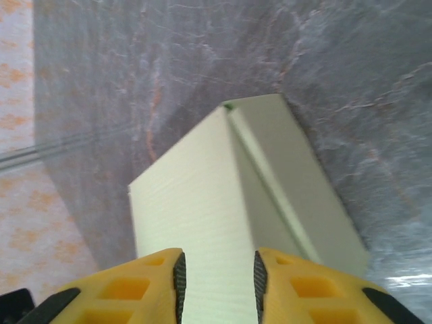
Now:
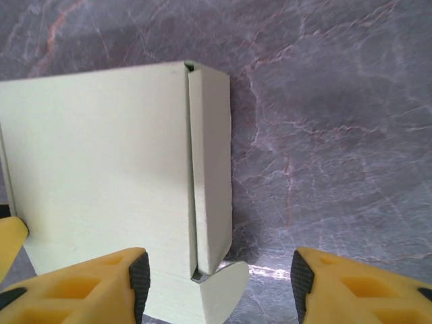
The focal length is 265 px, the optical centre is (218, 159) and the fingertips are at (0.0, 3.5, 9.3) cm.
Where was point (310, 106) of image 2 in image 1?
[353, 79]
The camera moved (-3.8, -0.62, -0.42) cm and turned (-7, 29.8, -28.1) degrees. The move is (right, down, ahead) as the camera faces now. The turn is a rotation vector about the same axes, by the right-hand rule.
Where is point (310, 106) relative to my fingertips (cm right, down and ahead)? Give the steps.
Same point in image 1: (353, 79)
Lens distortion: small
With the camera's turn undone = (353, 79) rotated by (7, -29.8, 28.1) degrees = (237, 92)
Parallax in x = 237 - 310 = -73 px
Pixels from centre = 237 - 218 = 19 px
Depth = (focal length · move right - pixels from centre · move ahead) / parallax = (265 · (-3.8) - 19 · (-0.42)) / (-73) = (-1007 - (-7.98)) / (-73) = -999.02 / (-73) = 13.7 cm
Right of the camera = (x - centre x) · depth / focal length = (310 - 218) · 13.7 / 265 = 4.8 cm
Down from the camera = (y - centre y) · depth / focal length = (106 - 159) · 13.7 / 265 = -2.7 cm
From the fingertips = (right, down, depth) - fingertips = (4.8, -2.7, 13.7) - (0.0, 3.5, 9.3) = (4.8, -6.2, 4.4) cm
Is that point where the fingertips would close? no
